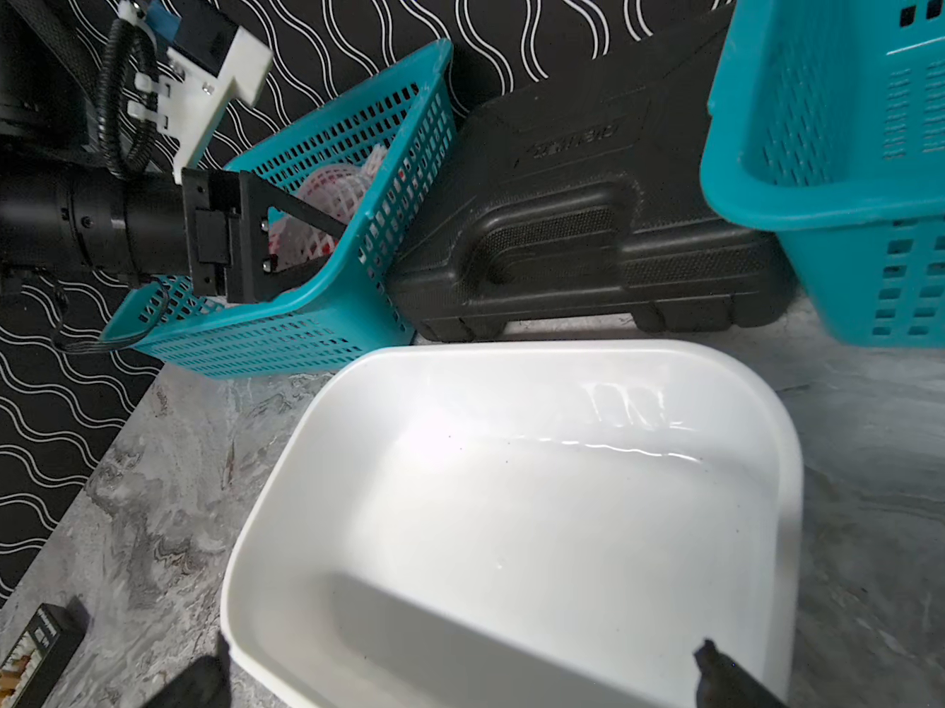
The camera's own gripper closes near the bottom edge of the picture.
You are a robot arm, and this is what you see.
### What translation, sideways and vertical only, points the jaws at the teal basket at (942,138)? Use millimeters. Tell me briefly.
Just 230 millimeters to the right and 97 millimeters up.

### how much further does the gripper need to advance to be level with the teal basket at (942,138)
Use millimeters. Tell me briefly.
About 202 millimeters, forward only.

